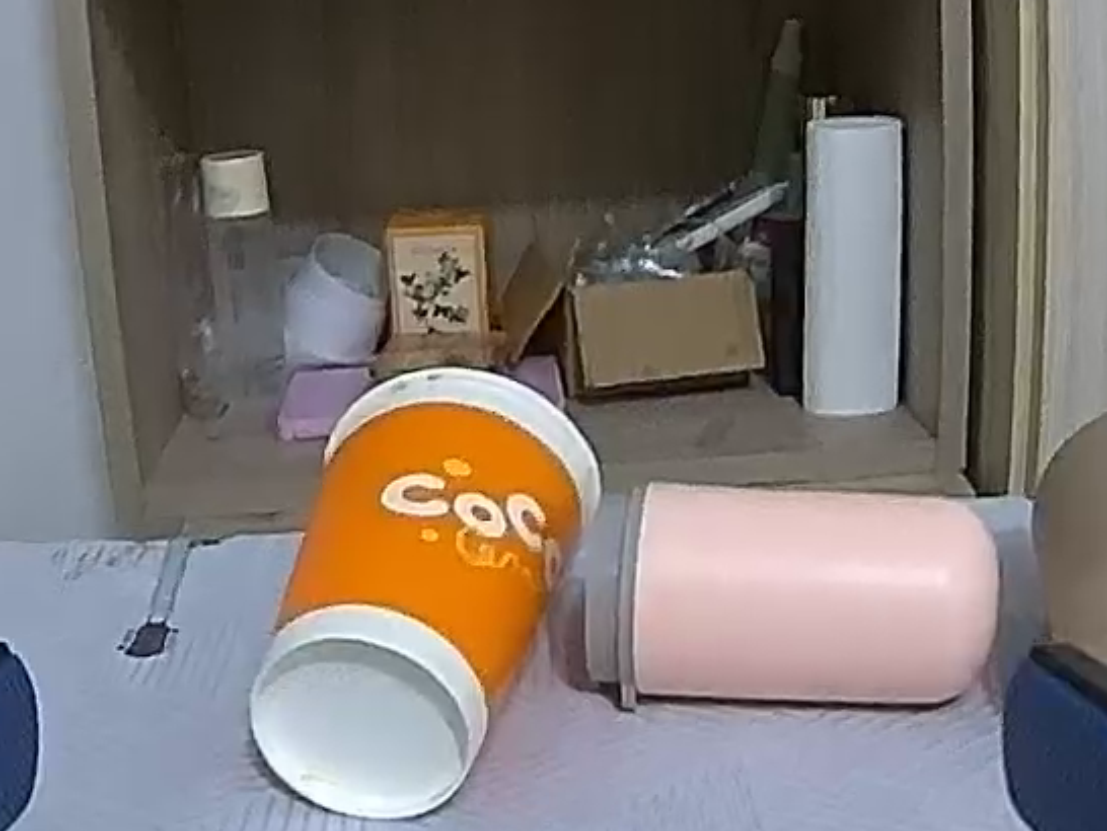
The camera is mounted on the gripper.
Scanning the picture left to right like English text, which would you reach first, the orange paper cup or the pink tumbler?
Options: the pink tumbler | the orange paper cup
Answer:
the orange paper cup
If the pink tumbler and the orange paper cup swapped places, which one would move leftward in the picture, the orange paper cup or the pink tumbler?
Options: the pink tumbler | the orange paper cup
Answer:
the pink tumbler
